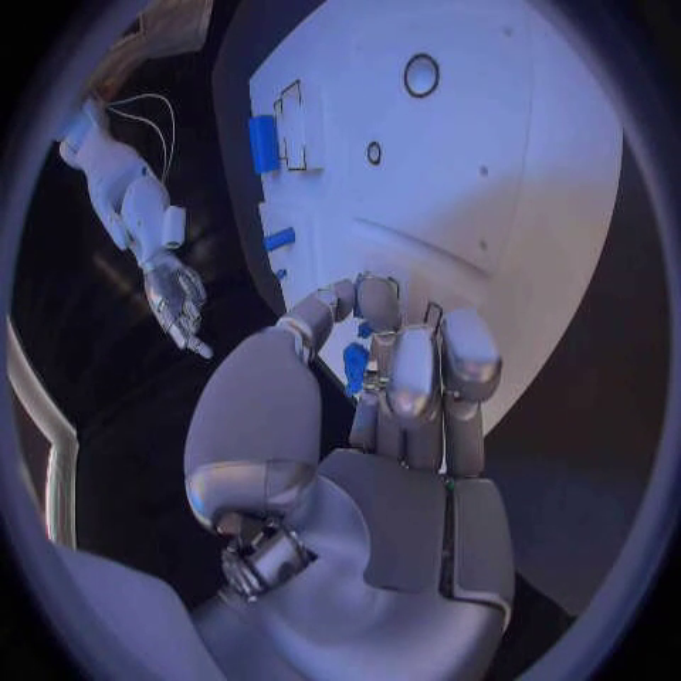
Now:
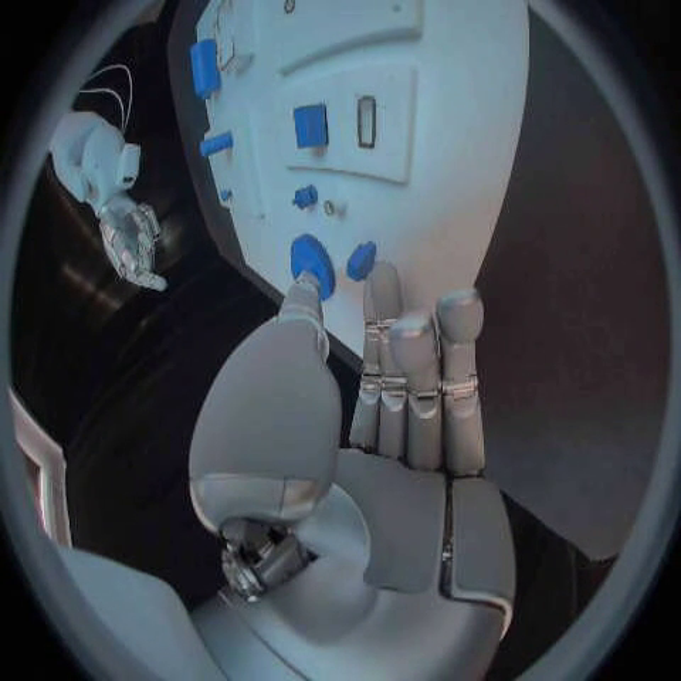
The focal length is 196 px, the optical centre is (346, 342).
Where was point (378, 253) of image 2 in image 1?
hidden
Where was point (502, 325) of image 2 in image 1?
[510, 463]
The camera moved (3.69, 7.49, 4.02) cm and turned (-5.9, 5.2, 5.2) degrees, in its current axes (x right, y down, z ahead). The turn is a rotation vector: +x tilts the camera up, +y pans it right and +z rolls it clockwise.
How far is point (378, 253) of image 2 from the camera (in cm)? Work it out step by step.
Match in image 1: hidden, so can't triangulate
Depth ≈ 16.2 cm
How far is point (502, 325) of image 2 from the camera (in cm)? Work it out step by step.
Match in image 1: (510, 463)
Lens distortion: too large to triangulate
Depth ≈ 11.8 cm
